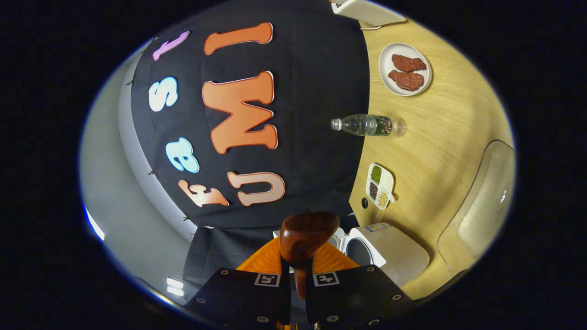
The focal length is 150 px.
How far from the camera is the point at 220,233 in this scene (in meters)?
1.084

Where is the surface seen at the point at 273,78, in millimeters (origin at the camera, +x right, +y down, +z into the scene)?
(-83, -390, 459)

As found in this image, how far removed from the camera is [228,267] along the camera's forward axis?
29.53 inches

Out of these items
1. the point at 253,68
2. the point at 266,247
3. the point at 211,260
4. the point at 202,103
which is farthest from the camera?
the point at 211,260

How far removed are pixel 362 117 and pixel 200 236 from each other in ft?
5.159

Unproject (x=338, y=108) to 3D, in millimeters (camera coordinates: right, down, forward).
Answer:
(183, -282, 554)

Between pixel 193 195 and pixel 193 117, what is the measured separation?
2.074 ft

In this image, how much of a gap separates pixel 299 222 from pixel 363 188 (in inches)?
27.26

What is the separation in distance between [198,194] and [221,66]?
888 mm

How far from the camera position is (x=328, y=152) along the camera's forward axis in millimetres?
710

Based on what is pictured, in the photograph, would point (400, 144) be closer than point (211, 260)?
Yes

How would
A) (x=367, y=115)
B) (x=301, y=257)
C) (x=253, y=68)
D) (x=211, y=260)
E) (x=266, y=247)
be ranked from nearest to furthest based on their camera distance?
1. (x=301, y=257)
2. (x=266, y=247)
3. (x=367, y=115)
4. (x=253, y=68)
5. (x=211, y=260)

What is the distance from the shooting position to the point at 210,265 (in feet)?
2.484

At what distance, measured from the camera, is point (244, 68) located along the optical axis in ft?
1.383

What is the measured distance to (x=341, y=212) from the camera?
3.597 ft

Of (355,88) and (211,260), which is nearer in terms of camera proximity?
(355,88)

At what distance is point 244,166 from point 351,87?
2.168 ft

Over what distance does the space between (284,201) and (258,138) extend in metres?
0.538

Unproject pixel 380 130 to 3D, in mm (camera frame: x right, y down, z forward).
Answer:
(222, -110, 323)

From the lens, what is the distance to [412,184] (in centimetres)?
32.0

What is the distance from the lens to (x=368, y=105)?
0.540m

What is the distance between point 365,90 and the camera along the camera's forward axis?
0.490m

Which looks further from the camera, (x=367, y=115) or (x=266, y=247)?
(x=367, y=115)
